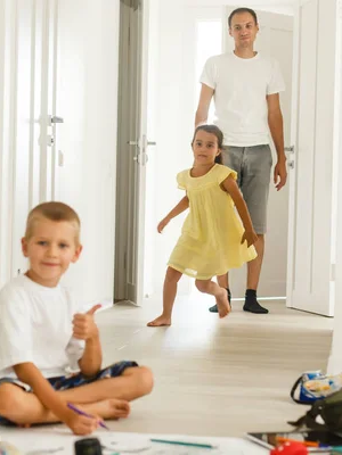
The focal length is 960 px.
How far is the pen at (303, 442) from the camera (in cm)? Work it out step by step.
Edge pixels: (278, 440), (319, 445)
Actual size across the line of sight: about 10.1 cm
Size in the image = sqrt((319 - 278)^2 + (445 - 440)^2) = 41 px
Depth = focal length * actual size / size in the image = 960 * 10.1 / 41 = 236.5 cm
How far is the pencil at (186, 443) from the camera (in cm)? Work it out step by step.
Edge pixels: (150, 439), (214, 446)
Actual size across the line of sight: about 15.6 cm
Size in the image = sqrt((214 - 150)^2 + (446 - 439)^2) = 64 px
Depth = focal length * actual size / size in the image = 960 * 15.6 / 64 = 234.0 cm
